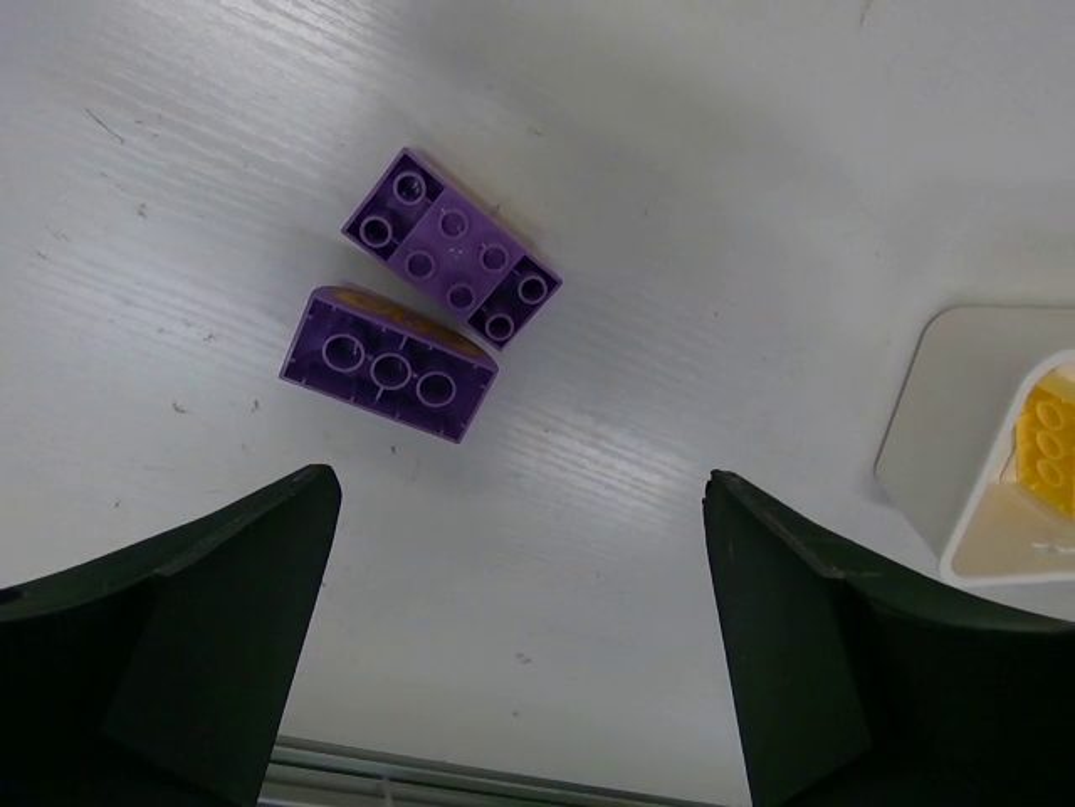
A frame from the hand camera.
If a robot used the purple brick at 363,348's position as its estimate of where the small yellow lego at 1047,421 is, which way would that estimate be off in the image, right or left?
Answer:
left
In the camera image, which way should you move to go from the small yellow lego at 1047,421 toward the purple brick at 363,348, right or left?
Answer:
left
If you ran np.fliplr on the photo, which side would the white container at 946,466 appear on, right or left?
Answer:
left
